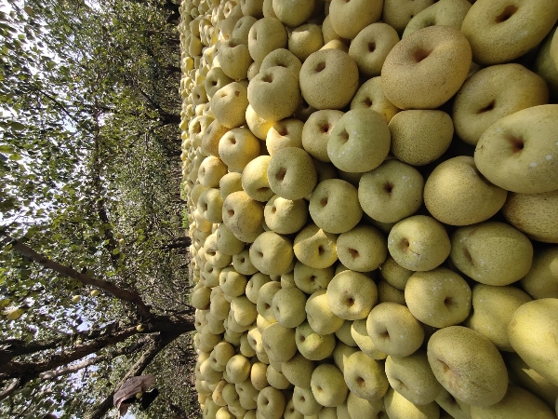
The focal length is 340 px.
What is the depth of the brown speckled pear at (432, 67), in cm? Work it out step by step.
Edges: (382, 66), (470, 66)
True size ≈ 10.2 cm
Size in the image = 470 - 382 = 88 px
Depth = focal length × true size / size in the image = 340 × 10.2 / 88 = 39.4 cm
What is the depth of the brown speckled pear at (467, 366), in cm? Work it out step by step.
Edges: (430, 366), (505, 366)
True size ≈ 8.1 cm
Size in the image = 505 - 430 = 75 px
Depth = focal length × true size / size in the image = 340 × 8.1 / 75 = 36.7 cm
